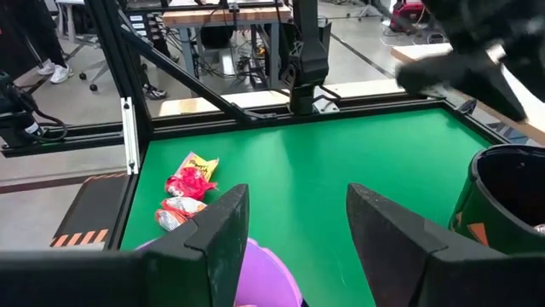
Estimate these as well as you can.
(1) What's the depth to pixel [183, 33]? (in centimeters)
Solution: About 176.9 centimetres
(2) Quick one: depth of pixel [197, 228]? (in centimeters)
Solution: About 7.0 centimetres
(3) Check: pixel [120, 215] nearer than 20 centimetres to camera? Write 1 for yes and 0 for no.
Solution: 0
